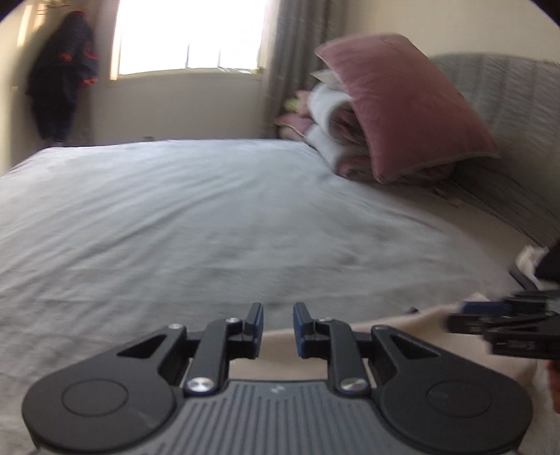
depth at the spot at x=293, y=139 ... 66in
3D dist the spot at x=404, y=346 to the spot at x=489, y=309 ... 7in
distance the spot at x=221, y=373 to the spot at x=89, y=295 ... 11in
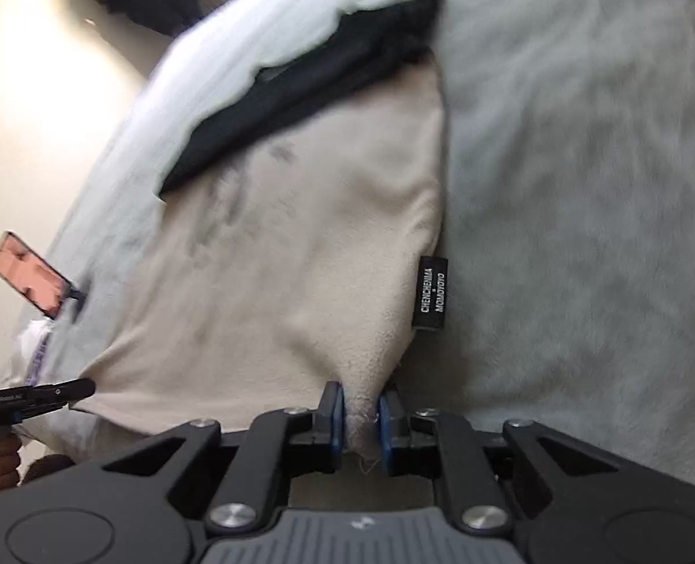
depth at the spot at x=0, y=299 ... 59in
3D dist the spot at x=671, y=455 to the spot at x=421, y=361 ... 4in
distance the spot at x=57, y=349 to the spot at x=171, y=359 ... 18in
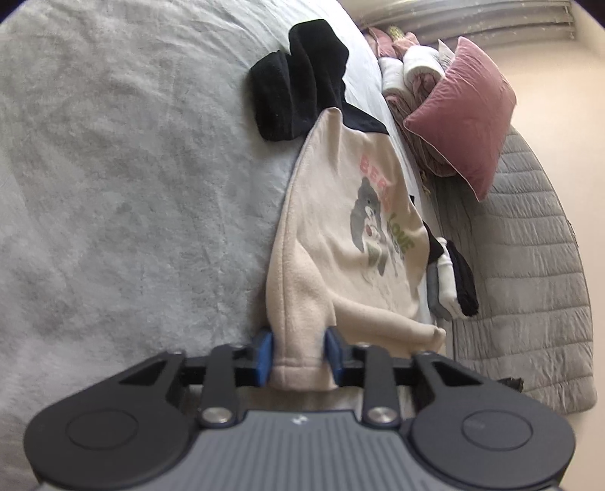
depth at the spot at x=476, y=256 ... 37in
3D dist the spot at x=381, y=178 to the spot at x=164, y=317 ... 13in
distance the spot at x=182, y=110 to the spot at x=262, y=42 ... 7in
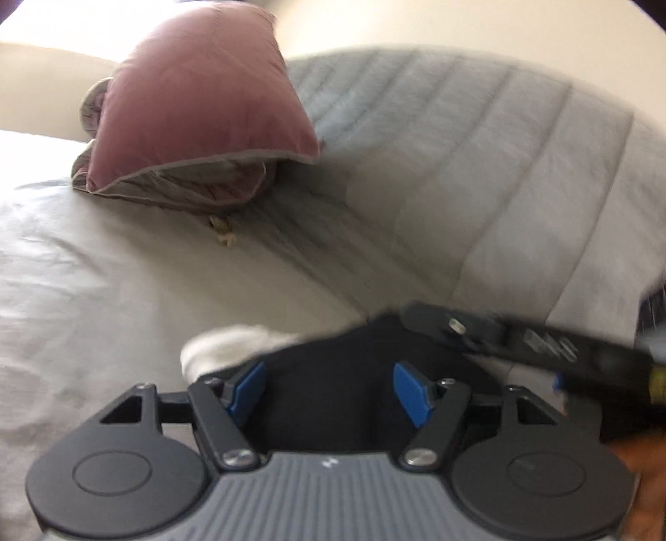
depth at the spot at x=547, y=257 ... 13in
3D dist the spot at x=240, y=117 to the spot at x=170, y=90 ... 5in
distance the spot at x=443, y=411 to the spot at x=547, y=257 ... 15in
